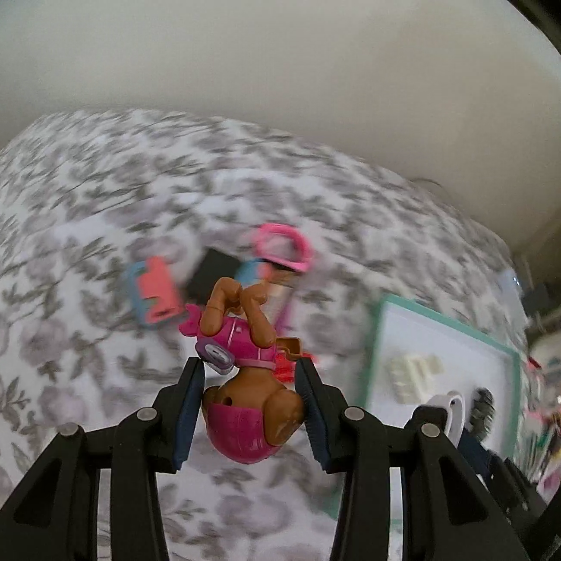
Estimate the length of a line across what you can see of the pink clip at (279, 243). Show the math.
Actual size ≈ 6.6 cm
Endpoints: (256, 234), (312, 256)
Apparent size = √((312 − 256)² + (256 − 234)²) = 60 px
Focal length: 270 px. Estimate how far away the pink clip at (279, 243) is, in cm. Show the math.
Distance = focal length × actual size / apparent size = 270 × 6.6 / 60 = 29.7 cm
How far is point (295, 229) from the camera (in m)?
0.317
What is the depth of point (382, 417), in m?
0.225
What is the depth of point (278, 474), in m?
0.199
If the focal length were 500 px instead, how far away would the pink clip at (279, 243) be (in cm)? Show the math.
Distance = focal length × actual size / apparent size = 500 × 6.6 / 60 = 55.0 cm
